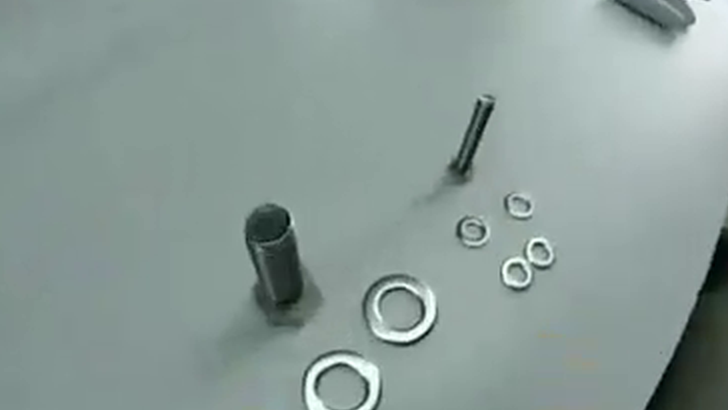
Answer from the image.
Operator: To move the larger silver washer seen at (395, 285) onto the spot where the slim steel bolt seen at (483, 111) is, which way and how far in camera left/right, up/down and forward/back? I need it in centimeters. Positive means right and up and forward.
Robot: 4.5, 9.0, -0.4
Operator: I'm curious, is the larger silver washer wider than 1.5 cm?
Robot: yes
